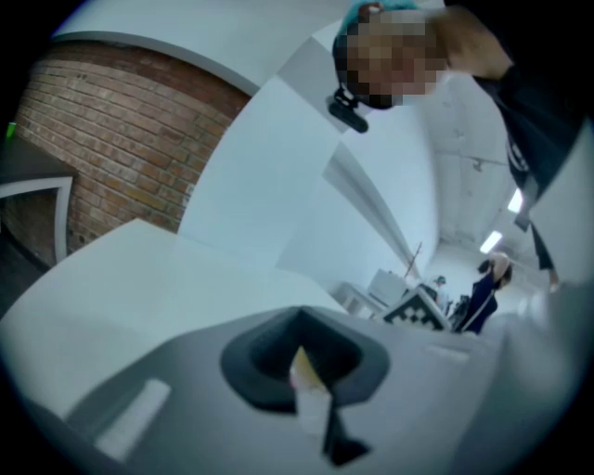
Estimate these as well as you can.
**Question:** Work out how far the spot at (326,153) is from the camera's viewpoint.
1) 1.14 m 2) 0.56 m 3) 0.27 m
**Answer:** 2)

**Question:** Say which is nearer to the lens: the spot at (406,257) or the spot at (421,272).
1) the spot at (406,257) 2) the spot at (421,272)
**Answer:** 1)

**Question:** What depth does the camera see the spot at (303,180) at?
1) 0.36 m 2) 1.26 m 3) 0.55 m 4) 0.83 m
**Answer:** 3)

